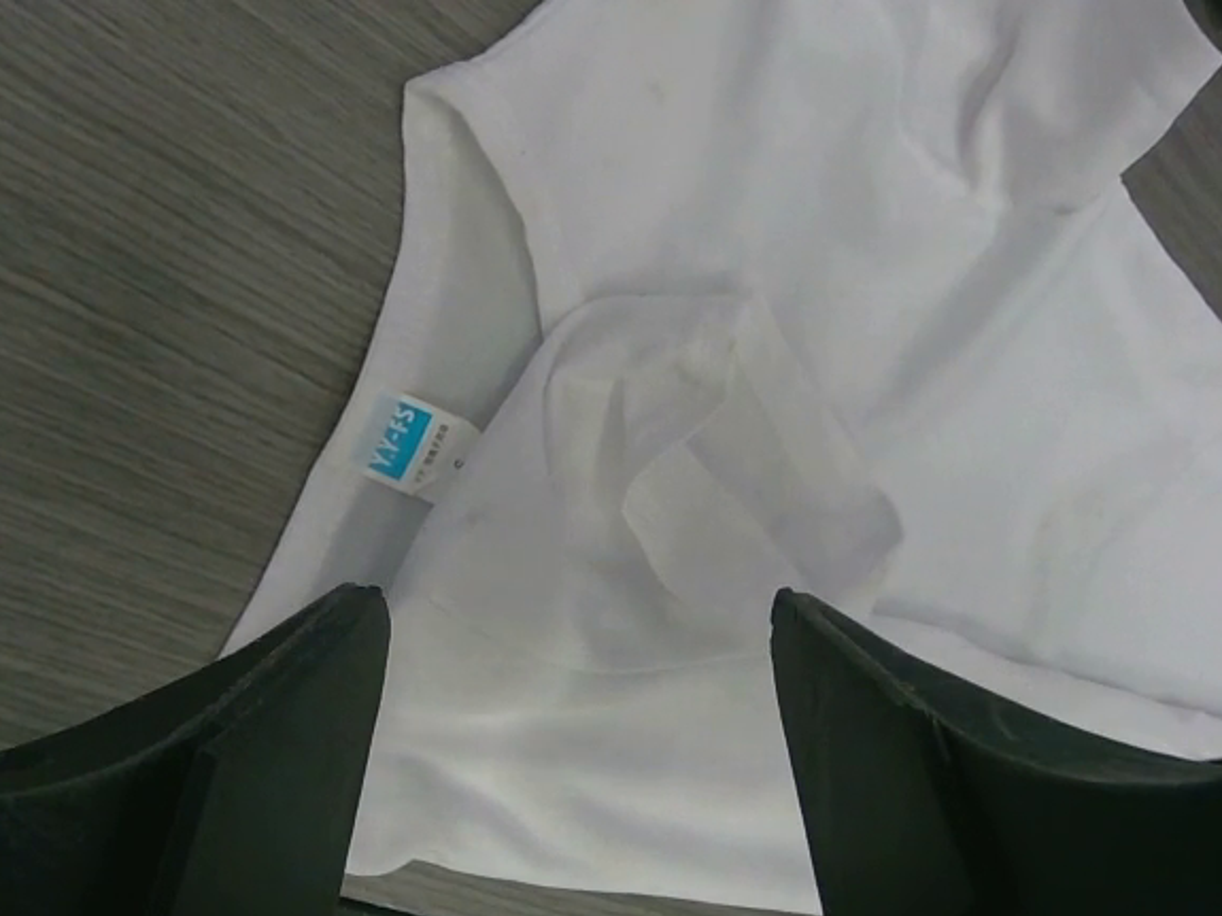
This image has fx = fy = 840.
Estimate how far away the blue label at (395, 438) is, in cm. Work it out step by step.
Physical size ≈ 2.0 cm
Edges: (381, 472), (411, 404)
Size in the image = √((411 − 381)² + (472 − 404)²) = 74 px
Depth = focal length × physical size ÷ size in the image = 840 × 2.0 ÷ 74 = 22.7 cm
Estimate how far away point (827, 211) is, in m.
0.27
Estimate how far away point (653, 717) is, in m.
0.28
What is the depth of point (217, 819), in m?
0.08
